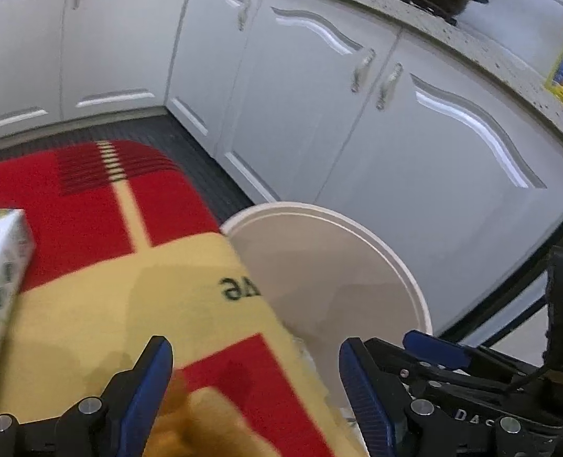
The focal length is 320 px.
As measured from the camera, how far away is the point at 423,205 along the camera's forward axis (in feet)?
1.977

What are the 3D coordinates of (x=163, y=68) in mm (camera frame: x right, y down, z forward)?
(-471, -684, 1182)

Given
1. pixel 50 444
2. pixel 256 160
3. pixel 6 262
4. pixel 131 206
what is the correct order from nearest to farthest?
1. pixel 50 444
2. pixel 6 262
3. pixel 131 206
4. pixel 256 160

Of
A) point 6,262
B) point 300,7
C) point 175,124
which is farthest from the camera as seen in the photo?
point 175,124

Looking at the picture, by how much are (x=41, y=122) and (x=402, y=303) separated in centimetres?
132.4

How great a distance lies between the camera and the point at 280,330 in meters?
0.198

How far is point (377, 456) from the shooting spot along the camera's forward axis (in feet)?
0.222

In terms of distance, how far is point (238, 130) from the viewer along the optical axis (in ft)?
3.228

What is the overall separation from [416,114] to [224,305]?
544 mm

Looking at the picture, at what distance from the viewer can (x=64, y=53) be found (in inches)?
33.30

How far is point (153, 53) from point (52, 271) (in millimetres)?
1243

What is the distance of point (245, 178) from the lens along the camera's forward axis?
3.306 feet

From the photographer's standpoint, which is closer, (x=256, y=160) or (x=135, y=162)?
(x=135, y=162)

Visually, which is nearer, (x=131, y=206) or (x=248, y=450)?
(x=248, y=450)

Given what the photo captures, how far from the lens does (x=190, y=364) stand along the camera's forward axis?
6.21 inches

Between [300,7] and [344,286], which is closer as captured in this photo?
[344,286]

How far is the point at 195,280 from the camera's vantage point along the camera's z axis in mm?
197

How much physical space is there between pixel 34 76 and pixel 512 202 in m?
1.413

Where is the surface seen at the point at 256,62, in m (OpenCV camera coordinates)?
(-0.063, -0.477, 0.842)

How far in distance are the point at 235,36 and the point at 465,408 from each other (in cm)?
103.6

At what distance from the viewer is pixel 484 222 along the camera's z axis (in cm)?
51.3

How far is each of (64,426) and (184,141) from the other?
4.191 feet

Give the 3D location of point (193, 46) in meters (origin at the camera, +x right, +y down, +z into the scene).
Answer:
(-0.310, -0.690, 1.048)
